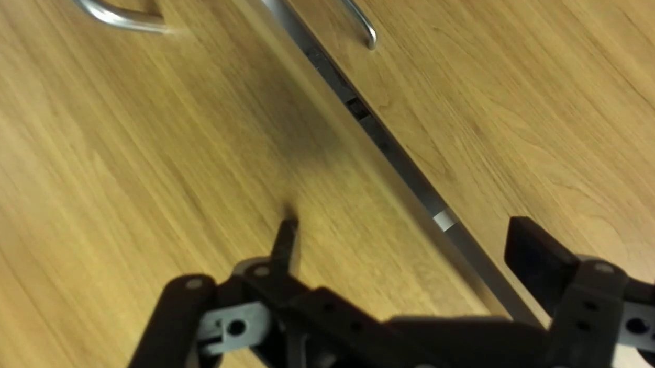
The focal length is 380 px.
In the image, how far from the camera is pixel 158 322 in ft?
0.30

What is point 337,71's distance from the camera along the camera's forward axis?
1.245 ft

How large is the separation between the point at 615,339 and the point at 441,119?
11.87 inches

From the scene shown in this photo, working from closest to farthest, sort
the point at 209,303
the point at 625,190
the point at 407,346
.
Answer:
1. the point at 407,346
2. the point at 209,303
3. the point at 625,190

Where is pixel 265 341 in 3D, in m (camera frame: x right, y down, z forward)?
(-0.019, 0.047, 0.116)

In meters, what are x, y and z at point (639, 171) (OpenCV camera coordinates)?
(0.285, -0.012, 0.353)

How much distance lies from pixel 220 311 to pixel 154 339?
0.02 meters

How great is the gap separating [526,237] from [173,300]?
0.404 ft

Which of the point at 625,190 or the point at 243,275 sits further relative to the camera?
the point at 625,190

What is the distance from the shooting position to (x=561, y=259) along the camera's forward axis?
0.412ft

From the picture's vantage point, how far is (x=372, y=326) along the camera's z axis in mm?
85

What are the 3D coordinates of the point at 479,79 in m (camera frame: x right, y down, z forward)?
(0.145, -0.100, 0.366)

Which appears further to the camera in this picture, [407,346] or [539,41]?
[539,41]

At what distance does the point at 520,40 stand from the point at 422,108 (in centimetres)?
11.6

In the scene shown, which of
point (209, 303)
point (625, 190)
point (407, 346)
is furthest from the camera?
point (625, 190)

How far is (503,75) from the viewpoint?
1.201 feet

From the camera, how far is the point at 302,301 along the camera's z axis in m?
0.09

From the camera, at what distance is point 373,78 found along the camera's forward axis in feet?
1.22

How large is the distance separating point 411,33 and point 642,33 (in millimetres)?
217

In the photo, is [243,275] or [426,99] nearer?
[243,275]

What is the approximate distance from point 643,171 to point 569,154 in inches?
2.63

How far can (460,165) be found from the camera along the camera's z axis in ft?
1.18

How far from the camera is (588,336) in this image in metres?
0.08
